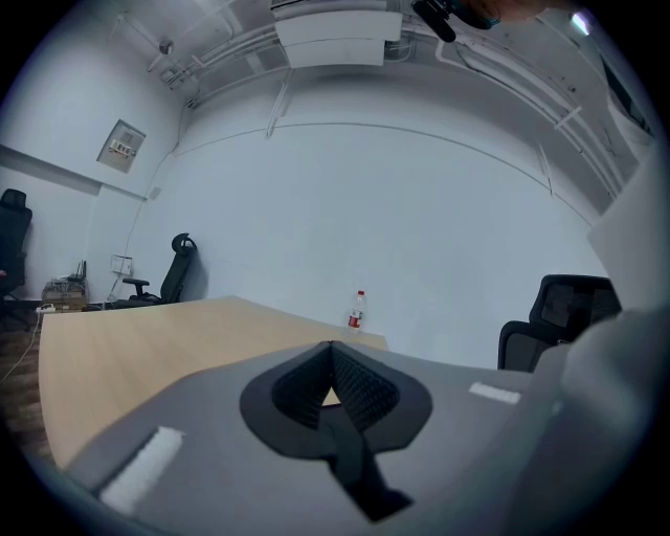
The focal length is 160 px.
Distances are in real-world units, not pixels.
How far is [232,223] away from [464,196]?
5.369ft

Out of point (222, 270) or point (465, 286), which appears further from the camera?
point (222, 270)

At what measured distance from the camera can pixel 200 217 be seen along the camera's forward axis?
1.114 metres

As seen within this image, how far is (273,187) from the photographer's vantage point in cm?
101.1

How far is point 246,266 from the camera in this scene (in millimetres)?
1012

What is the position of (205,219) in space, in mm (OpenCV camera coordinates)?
(-1080, -393, 1101)

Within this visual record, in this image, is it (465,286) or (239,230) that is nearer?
(465,286)

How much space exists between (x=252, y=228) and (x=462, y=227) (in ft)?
4.527

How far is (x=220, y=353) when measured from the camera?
39.0 centimetres

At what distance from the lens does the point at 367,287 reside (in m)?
0.882

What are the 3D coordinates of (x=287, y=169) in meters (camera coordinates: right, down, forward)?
(-0.326, -0.691, 1.005)

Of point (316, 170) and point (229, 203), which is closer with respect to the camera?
point (316, 170)

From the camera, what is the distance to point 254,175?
3.430 ft

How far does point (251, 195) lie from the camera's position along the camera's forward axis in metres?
1.037

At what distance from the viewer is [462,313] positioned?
0.782 m

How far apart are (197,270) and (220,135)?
1.422 meters

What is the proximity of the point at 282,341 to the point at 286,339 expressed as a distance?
2.6 cm
